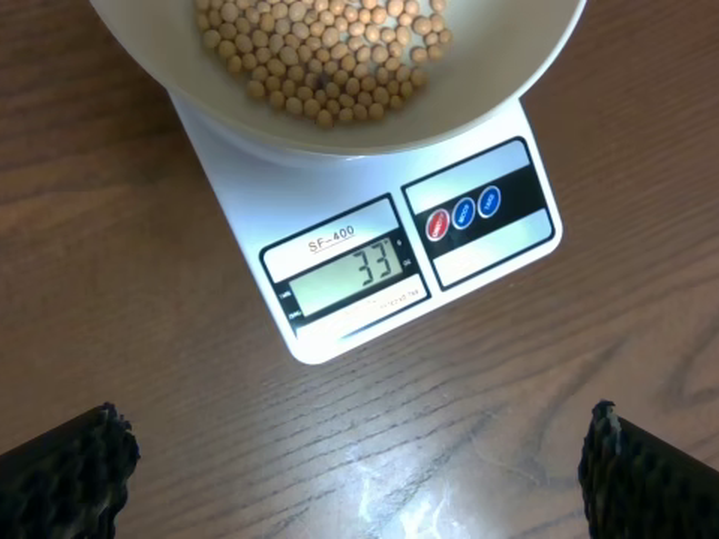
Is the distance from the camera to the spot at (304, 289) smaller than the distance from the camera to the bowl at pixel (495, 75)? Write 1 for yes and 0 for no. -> 0
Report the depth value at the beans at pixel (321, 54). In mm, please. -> about 200 millimeters
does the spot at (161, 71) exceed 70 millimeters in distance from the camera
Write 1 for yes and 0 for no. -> 1
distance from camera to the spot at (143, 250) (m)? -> about 0.235 meters
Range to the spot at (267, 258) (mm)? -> about 224 millimeters
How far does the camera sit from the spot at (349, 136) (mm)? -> about 203 millimeters
